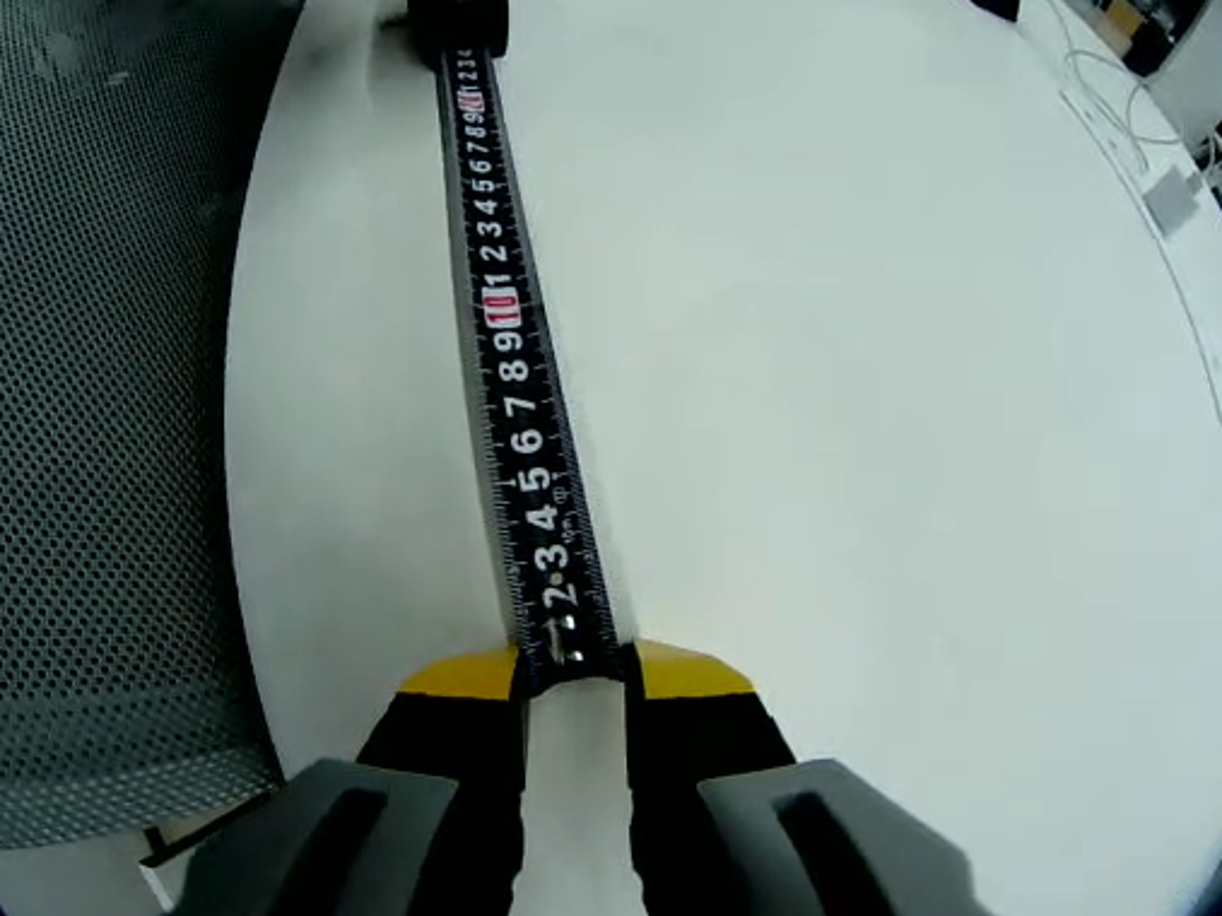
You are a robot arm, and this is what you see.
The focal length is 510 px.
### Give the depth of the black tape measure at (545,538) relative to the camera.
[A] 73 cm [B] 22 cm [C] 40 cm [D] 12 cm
D

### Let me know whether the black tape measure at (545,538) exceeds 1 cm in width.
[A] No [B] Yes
B

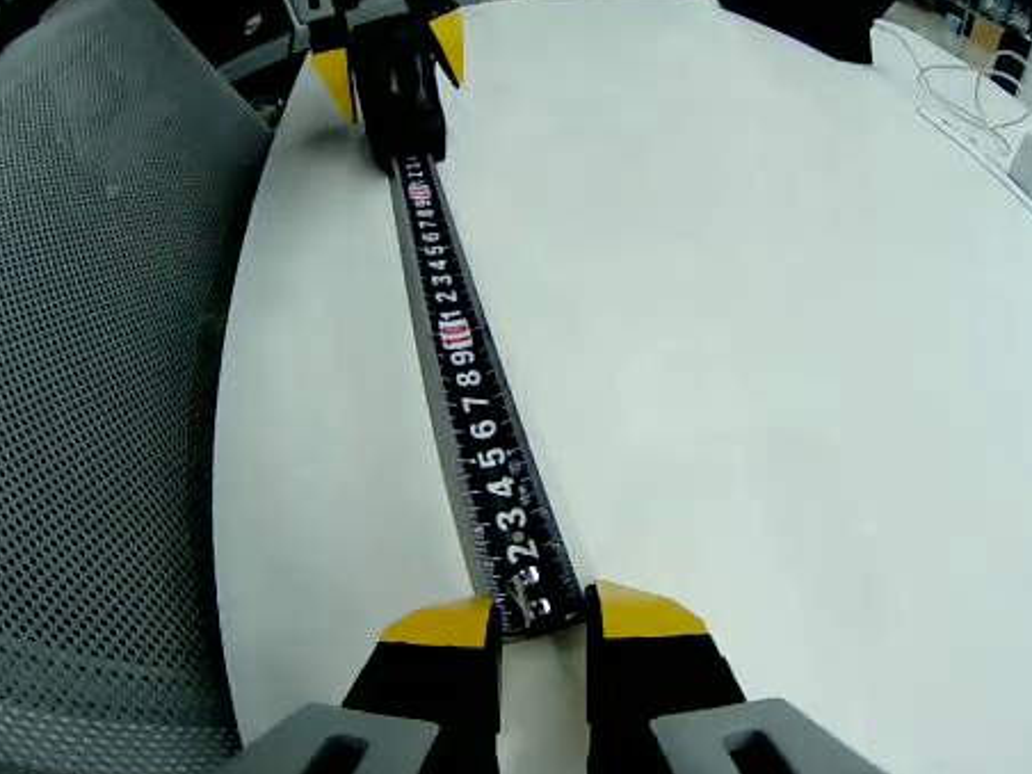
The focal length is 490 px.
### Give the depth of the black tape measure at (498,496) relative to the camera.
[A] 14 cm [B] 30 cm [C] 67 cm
A

